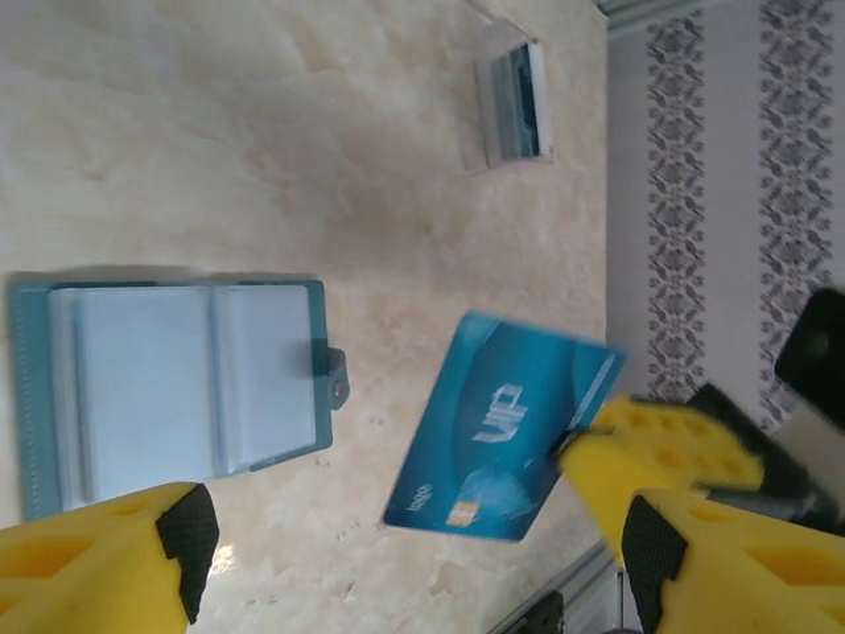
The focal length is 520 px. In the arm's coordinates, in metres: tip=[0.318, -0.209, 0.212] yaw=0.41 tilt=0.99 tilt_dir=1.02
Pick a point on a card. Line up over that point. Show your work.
Card: at (494, 436)
Spot straight below the gripper: (63, 415)
Error right in the picture ≈ 0.068 m
Error up in the picture ≈ 0.002 m
Picture right, in the arm's axes = (cos(yaw), sin(yaw)) = (cos(0.41), sin(0.41)) = (0.917, 0.399)
Picture up, in the arm's axes = (-sin(yaw), cos(yaw)) = (-0.399, 0.917)
Move = error right × picture right + error up × picture up = 0.068 × (0.917, 0.399) + 0.002 × (-0.399, 0.917) = (0.062, 0.029) m
New position = tip + move = (0.318, -0.209) + (0.062, 0.029) = (0.380, -0.180) m
Distance to move = √(0.062² + 0.029²) = 0.068 m
Lined up to begin with (within 0.02 m)? 0.068 ≥ 0.02, so no
